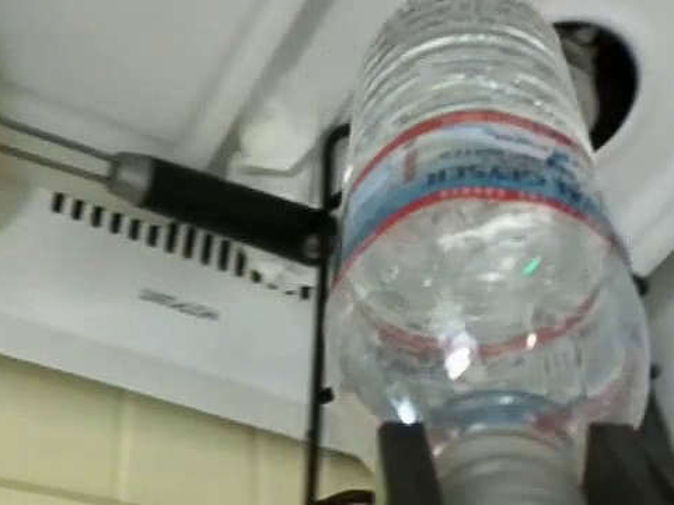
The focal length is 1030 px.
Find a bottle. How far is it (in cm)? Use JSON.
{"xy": [485, 313], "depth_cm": 18.4}
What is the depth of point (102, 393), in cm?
58.2
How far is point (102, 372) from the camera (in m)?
0.556
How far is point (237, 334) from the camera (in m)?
0.580
